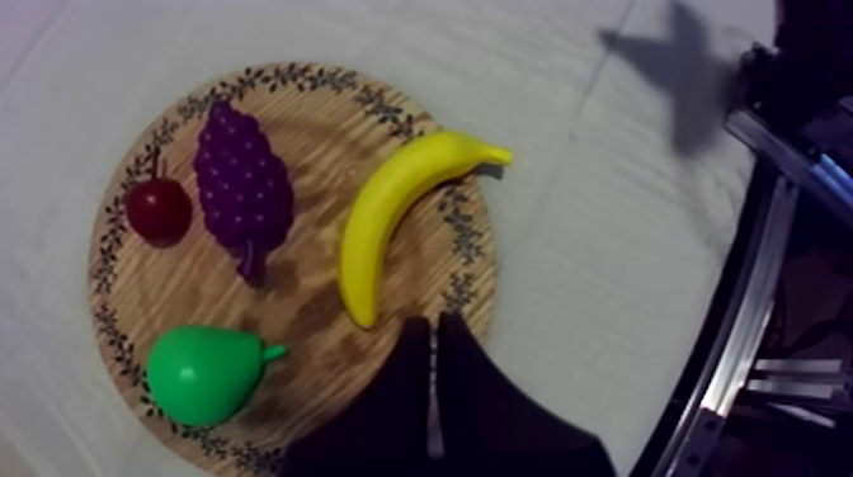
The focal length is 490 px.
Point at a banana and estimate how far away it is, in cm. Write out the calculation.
Position in the image: (442, 155)
Opposite edges: (339, 287), (469, 136)
Size in the image = sqrt((469 - 339)^2 + (287 - 136)^2) = 199 px
Physical size ≈ 13.8 cm
Depth = focal length * physical size / size in the image = 490 * 13.8 / 199 = 34.0 cm
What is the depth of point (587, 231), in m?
0.357
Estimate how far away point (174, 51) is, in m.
0.412
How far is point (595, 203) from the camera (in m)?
0.362
